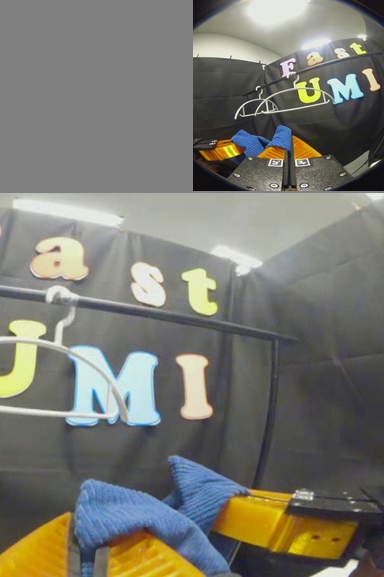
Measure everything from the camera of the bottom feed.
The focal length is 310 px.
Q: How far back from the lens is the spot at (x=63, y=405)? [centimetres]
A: About 82.8 cm from the camera.
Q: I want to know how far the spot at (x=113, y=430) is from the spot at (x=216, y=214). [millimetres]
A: Around 2308 mm, point to point.
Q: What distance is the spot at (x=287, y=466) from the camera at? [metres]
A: I'd estimate 1.102 m.
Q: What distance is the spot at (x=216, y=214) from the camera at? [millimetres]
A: It's 2269 mm away.
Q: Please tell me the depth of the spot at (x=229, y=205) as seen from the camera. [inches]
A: 84.4 in.
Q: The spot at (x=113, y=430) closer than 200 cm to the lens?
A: yes
